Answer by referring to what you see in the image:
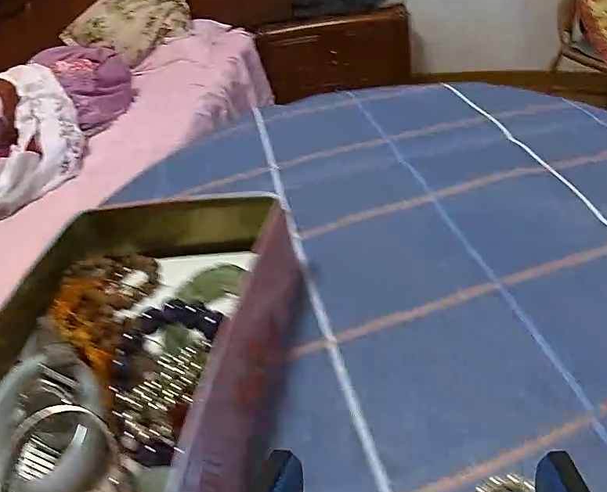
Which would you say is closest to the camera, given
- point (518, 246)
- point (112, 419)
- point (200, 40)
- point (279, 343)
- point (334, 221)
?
point (112, 419)

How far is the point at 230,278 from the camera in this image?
0.258m

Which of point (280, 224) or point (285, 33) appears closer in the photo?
point (280, 224)

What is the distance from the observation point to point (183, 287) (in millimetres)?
255

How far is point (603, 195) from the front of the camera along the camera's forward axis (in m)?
0.275

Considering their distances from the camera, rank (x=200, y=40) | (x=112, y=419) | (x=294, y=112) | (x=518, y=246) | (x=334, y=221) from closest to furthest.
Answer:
(x=112, y=419), (x=518, y=246), (x=334, y=221), (x=294, y=112), (x=200, y=40)

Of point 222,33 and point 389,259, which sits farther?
point 222,33

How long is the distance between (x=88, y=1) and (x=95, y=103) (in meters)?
0.884

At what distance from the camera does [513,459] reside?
15.7 cm

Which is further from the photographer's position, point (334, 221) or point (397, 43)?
point (397, 43)

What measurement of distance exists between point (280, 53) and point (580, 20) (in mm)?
993

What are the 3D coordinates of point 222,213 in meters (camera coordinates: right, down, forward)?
(-0.046, -0.019, 0.270)

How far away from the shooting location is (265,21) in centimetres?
166.2

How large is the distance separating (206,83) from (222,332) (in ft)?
3.806

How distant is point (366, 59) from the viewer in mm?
1621

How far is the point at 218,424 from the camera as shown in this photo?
0.535ft

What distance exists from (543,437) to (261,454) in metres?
0.116

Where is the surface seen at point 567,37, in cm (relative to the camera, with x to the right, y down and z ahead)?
(75.1, -68.5, 123.3)

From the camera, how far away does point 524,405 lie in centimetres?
17.5

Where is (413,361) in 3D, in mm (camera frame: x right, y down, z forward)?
(49, 52, 207)

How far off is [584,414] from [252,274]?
15.2cm

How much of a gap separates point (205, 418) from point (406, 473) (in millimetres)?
78

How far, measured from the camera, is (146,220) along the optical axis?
0.285 m
